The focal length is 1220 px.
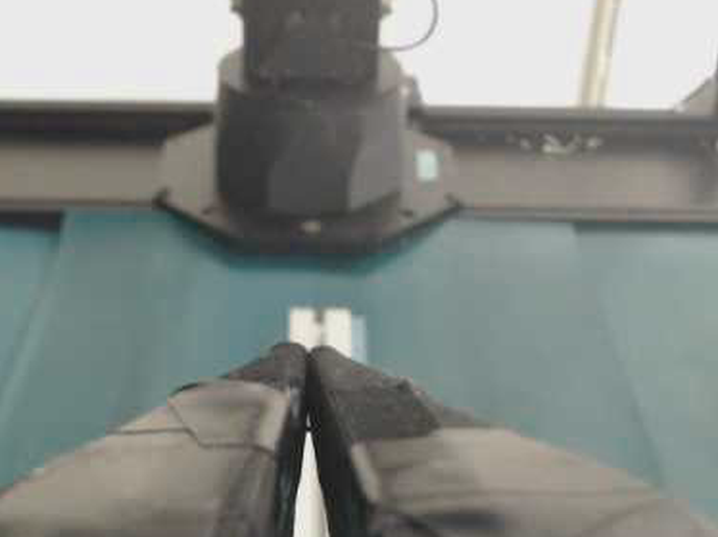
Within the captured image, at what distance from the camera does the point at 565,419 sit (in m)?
0.616

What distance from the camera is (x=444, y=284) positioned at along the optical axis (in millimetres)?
736

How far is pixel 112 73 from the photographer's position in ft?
3.623

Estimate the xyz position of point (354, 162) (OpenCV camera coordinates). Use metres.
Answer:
(-0.003, -0.067, 0.773)

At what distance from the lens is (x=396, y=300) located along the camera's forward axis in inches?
28.25

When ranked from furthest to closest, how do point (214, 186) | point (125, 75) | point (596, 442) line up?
point (125, 75) > point (214, 186) > point (596, 442)

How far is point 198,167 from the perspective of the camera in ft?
2.793

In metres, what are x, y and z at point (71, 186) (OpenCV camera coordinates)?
(-0.197, -0.056, 0.838)

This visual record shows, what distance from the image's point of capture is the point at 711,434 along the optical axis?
610 millimetres

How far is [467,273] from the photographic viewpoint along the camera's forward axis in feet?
2.461

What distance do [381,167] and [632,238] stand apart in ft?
0.559

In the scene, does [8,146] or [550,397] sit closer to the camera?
[550,397]

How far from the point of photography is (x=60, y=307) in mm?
697

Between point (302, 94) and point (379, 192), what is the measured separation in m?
0.093

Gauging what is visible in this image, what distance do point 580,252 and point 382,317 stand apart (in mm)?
155

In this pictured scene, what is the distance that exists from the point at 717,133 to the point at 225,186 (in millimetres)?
400

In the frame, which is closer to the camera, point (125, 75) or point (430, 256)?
point (430, 256)
